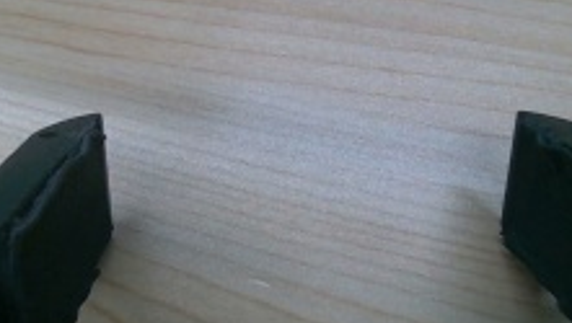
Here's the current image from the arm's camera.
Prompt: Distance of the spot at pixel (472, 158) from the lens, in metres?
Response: 0.114 m

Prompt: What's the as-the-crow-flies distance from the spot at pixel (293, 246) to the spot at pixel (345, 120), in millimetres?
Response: 29 mm

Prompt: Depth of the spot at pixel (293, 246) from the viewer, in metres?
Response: 0.105 m

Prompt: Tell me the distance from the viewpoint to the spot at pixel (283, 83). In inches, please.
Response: 4.7 in

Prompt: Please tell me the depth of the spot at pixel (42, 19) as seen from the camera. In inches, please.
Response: 4.9 in

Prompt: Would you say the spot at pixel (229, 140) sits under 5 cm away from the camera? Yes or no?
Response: no

